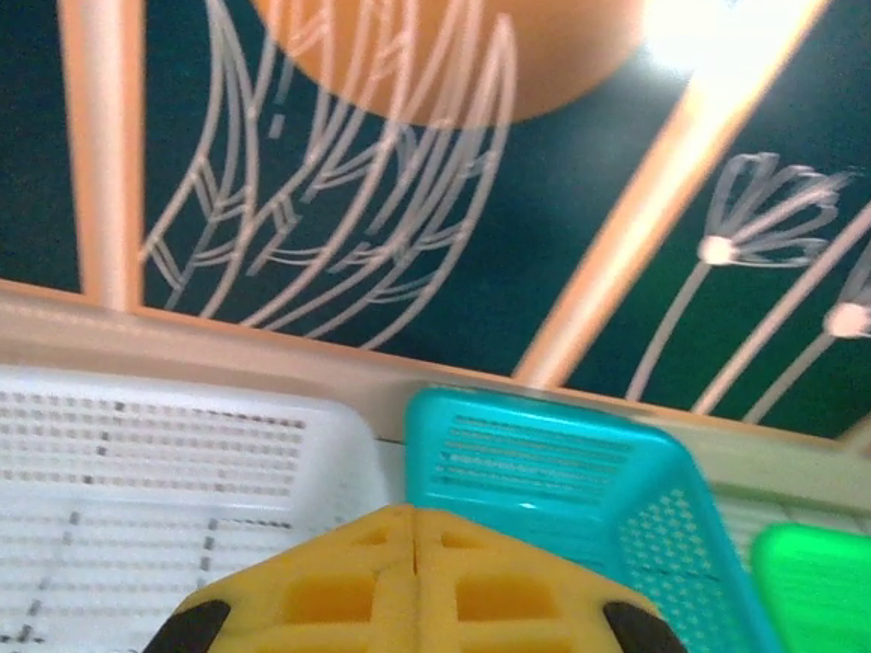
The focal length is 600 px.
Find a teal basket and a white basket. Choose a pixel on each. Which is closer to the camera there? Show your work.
Teal basket: at (594, 487), depth ≈ 54.8 cm
White basket: at (86, 498), depth ≈ 44.3 cm
Compare the depths: 44.3 < 54.8
Closer to the camera: white basket
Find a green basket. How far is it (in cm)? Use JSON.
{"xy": [819, 578], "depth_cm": 52.2}
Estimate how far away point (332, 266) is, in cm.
43.1
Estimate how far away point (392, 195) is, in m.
0.392
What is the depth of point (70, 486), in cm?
44.0
